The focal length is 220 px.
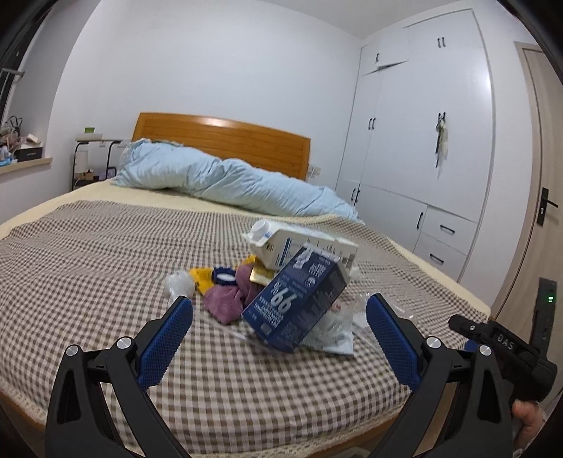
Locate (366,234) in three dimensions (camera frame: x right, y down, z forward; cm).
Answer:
(41.4, -1.2, 95.5)

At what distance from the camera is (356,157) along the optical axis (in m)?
2.079

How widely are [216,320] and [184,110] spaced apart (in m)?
2.114

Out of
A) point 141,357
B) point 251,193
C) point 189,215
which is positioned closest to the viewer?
point 141,357

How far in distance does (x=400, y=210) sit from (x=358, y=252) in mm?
1035

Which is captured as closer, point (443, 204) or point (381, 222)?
point (443, 204)

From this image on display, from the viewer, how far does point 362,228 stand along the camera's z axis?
0.976m

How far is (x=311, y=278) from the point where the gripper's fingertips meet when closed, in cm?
12.8

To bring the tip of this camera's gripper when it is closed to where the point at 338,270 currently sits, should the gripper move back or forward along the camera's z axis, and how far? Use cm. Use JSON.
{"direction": "forward", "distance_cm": 12.7}

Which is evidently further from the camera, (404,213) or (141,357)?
(404,213)

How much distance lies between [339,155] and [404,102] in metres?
1.044

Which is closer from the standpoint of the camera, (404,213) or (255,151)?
(404,213)

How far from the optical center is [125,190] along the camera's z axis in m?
0.980

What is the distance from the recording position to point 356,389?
0.212 meters

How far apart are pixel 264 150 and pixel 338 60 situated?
1.536 metres

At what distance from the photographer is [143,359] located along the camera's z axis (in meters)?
0.060

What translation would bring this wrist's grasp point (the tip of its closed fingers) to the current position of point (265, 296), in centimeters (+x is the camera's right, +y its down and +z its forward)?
(-1.6, 4.1, 13.4)

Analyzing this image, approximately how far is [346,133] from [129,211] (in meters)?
2.359

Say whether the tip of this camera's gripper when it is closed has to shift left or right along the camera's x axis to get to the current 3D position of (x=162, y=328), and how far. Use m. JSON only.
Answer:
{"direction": "left", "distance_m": 0.051}

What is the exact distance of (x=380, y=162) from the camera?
1.731m

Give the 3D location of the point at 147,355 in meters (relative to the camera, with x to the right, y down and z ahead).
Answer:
(-0.050, 0.046, 0.063)

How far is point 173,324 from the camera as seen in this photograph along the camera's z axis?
0.088 metres

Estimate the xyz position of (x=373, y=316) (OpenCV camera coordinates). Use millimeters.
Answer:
(52, 43, 103)

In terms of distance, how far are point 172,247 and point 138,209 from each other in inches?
15.55

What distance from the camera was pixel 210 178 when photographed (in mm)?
1044

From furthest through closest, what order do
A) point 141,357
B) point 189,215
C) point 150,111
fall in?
point 150,111 > point 189,215 > point 141,357

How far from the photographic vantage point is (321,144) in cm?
221.8
